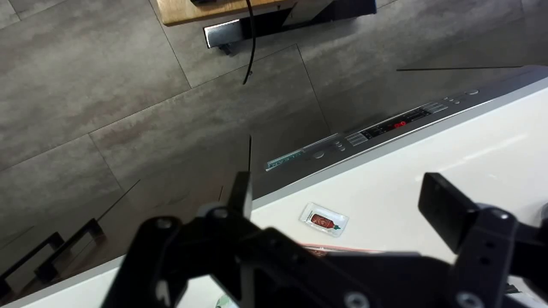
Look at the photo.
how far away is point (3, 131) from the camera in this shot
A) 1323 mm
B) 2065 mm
A
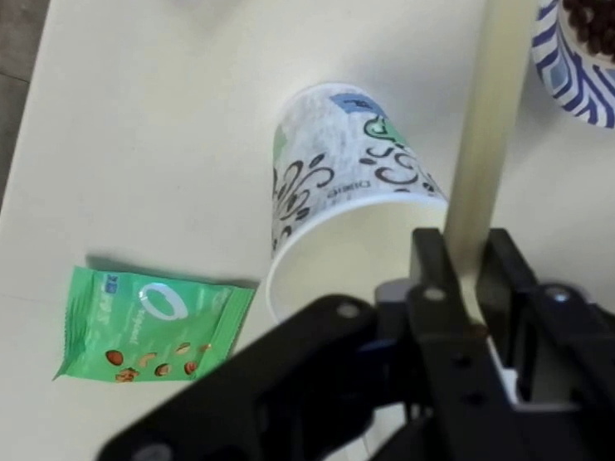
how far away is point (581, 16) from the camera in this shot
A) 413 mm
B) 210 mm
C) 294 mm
C
